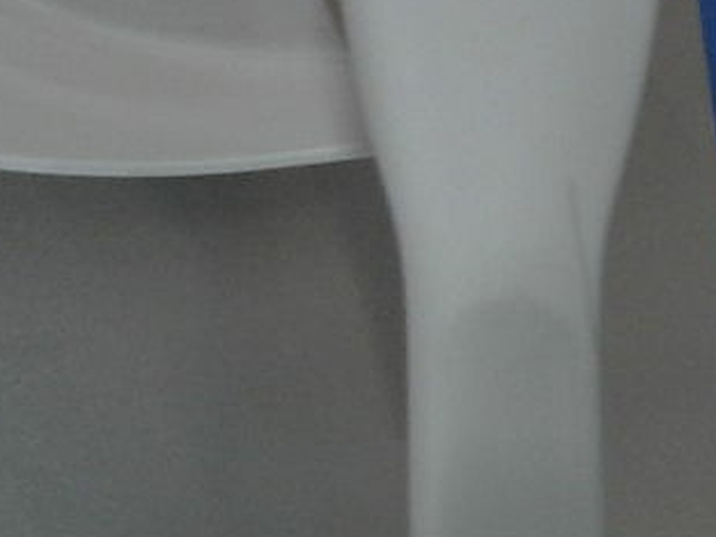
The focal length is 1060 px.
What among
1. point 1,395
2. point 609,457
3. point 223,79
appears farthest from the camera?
point 1,395

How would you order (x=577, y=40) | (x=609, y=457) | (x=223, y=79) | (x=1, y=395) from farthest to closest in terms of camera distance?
(x=1, y=395) → (x=609, y=457) → (x=223, y=79) → (x=577, y=40)

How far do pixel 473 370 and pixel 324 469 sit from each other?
0.546 ft

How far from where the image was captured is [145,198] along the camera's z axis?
249mm

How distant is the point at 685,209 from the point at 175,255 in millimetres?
117

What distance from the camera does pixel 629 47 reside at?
116mm

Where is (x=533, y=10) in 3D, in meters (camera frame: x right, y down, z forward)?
(0.019, -0.028, 0.112)

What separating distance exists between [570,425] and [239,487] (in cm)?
18.0

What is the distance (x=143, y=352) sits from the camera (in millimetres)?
270

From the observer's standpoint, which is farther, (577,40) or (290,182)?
(290,182)

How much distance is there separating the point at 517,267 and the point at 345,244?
13.3 cm

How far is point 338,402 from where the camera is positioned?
265 mm

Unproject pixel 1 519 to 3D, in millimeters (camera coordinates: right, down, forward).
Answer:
(-98, 68, 305)

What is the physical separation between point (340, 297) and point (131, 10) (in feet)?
0.263

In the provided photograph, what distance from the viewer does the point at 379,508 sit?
27.7cm

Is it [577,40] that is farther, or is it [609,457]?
[609,457]

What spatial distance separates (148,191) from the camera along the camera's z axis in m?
0.248

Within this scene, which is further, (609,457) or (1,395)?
(1,395)

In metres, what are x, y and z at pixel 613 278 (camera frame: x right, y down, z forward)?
(0.057, 0.002, 0.234)

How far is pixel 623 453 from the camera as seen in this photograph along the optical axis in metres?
0.255

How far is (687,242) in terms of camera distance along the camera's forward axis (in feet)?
0.743

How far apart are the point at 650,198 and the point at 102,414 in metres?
0.150

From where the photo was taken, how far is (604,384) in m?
0.247
